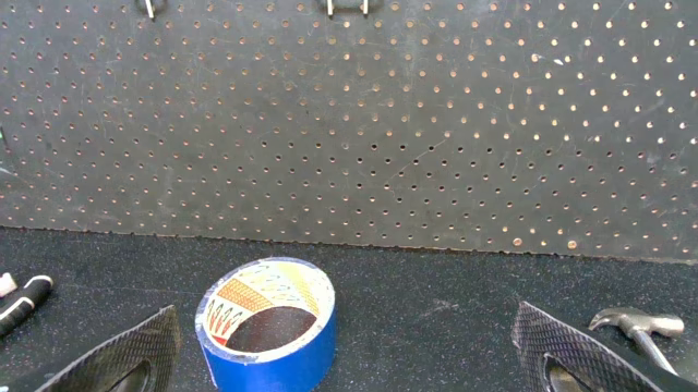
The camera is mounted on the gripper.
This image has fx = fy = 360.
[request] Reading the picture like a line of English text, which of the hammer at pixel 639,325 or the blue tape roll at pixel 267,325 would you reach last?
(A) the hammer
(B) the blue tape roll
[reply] (A) the hammer
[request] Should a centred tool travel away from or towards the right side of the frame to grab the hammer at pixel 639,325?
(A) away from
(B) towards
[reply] (B) towards
